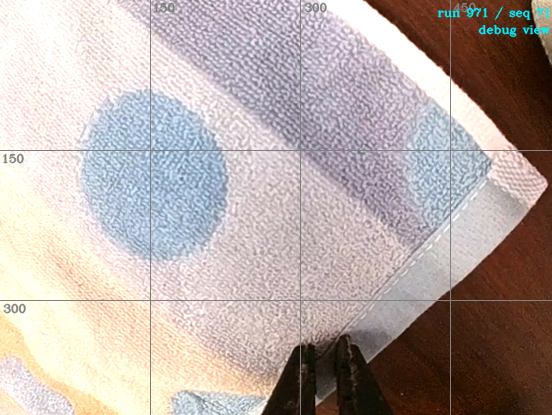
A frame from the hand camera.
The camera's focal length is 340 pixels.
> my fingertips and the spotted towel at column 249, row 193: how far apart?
Around 5.6 cm
